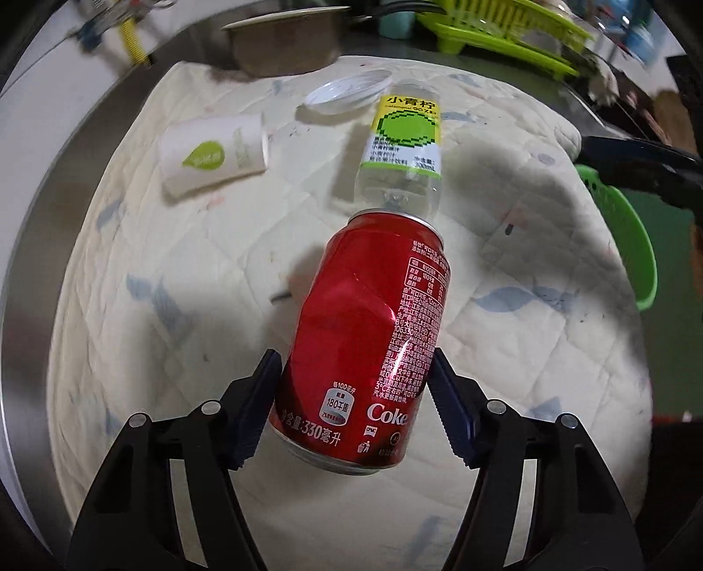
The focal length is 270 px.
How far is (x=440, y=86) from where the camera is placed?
0.270 meters

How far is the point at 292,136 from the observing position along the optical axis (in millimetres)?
229

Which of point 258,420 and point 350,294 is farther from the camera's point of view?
point 350,294

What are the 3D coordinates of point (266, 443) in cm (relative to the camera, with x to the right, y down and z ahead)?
(-5.3, 9.6, 13.7)

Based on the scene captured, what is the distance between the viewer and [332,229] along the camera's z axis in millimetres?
188

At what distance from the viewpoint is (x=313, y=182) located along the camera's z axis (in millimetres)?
206

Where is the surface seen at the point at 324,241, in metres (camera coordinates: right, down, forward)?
(-0.021, -0.029, 0.185)

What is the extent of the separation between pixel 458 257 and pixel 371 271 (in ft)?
0.329

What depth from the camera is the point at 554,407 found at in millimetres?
138

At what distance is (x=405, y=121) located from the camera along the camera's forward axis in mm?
172

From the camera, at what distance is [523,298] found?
168 mm

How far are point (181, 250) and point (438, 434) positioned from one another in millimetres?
227

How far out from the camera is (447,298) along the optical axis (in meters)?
0.169

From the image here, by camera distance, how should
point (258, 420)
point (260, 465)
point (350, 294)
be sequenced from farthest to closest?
1. point (260, 465)
2. point (350, 294)
3. point (258, 420)

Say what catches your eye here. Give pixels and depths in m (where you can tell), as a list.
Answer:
- yellow-green label (406, 145): 0.161 m
- clear plastic lid (347, 92)
- white paper cup (215, 157): 0.169 m
- green mesh basket (623, 237)
- dented red Coke can (373, 334): 0.096 m

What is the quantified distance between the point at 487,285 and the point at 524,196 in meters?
0.106

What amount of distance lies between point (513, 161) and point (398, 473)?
285 millimetres

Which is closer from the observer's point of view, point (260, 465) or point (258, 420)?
point (258, 420)
